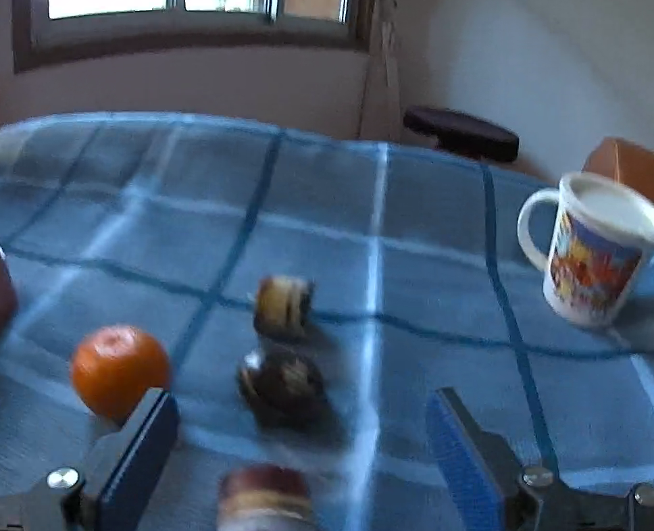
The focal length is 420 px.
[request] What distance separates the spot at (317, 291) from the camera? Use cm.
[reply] 27.7 centimetres
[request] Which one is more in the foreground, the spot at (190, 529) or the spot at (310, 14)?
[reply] the spot at (190, 529)
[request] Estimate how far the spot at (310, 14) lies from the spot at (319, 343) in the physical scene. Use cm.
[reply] 216.0 centimetres
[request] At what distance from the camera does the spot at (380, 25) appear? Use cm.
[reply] 209.1 centimetres
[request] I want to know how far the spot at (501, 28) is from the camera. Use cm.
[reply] 194.4 centimetres
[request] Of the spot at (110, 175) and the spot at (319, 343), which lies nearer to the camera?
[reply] the spot at (319, 343)
